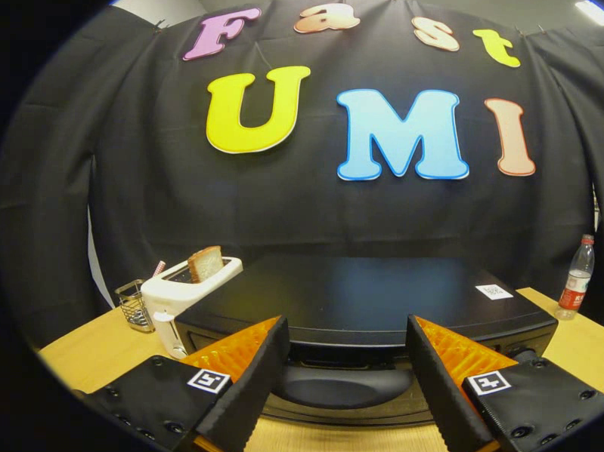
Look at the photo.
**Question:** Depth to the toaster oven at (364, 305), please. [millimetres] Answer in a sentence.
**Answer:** The range from the camera to the toaster oven at (364, 305) is 207 millimetres.

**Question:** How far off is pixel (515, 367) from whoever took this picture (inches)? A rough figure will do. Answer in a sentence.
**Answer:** From the viewpoint of this photo, pixel (515, 367) is 2 inches away.

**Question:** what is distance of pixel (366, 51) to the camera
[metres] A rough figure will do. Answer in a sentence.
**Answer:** Seen from the camera, pixel (366, 51) lies at a depth of 0.60 metres.

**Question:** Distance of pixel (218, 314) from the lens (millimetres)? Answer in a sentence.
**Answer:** From where the picture was taken, pixel (218, 314) is about 200 millimetres away.

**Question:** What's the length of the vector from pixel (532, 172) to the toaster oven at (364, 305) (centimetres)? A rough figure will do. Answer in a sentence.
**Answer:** The vector from pixel (532, 172) to the toaster oven at (364, 305) has a length of 81 centimetres.

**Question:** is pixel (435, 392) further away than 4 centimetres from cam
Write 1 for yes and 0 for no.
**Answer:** 1

